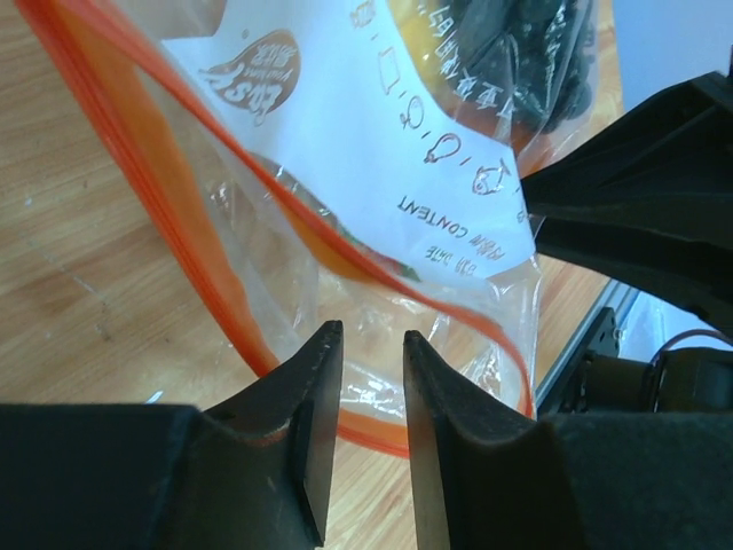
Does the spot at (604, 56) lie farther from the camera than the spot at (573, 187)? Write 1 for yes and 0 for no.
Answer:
1
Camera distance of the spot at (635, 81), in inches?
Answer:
22.3
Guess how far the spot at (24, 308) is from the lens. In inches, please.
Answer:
5.7
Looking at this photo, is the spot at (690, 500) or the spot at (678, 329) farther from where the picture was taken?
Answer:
spot at (678, 329)
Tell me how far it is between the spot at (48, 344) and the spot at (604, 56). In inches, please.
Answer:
22.2
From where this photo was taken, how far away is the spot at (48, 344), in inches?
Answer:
5.9
